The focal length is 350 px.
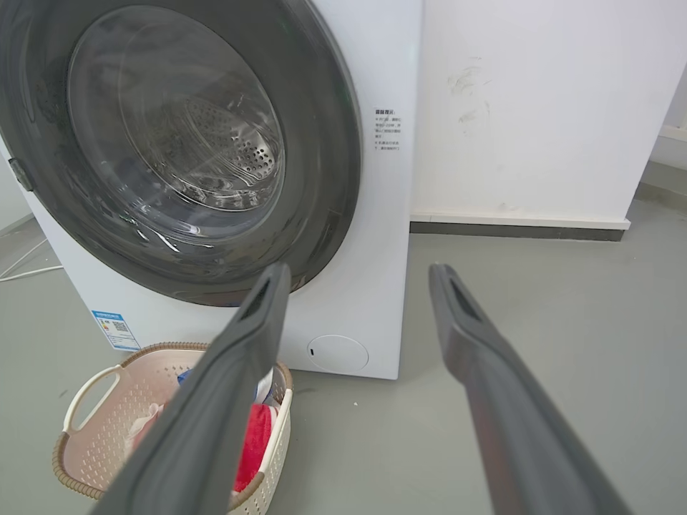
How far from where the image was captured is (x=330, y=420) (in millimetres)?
648

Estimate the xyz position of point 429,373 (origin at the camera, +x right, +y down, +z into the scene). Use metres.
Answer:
(0.175, 0.237, 0.719)

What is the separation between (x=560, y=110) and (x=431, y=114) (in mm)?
336

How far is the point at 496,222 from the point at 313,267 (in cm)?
80.5

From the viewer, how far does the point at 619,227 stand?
3.421 feet

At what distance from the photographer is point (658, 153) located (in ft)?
4.457

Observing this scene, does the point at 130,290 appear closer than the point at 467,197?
Yes

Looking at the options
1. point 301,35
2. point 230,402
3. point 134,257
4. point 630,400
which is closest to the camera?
point 230,402

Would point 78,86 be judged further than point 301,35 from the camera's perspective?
Yes

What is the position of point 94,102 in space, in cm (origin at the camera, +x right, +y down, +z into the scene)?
(-34.1, -21.2, 47.9)

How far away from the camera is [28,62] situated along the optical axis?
414mm

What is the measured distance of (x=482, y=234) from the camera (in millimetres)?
1122

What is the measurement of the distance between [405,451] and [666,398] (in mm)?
519

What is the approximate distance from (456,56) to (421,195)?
386mm

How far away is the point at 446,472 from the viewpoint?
0.564 meters

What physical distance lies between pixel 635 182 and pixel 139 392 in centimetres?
132.9

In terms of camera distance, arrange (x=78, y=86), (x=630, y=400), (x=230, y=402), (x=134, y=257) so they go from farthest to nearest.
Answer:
(x=630, y=400) → (x=134, y=257) → (x=78, y=86) → (x=230, y=402)

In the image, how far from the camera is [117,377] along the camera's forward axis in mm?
574

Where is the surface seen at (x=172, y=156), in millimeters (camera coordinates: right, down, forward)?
(-258, -153, 533)

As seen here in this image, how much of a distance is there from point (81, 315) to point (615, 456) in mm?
1193

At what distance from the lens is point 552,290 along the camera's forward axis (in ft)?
2.958

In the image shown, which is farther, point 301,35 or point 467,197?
point 467,197

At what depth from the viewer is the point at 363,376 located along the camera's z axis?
0.688m
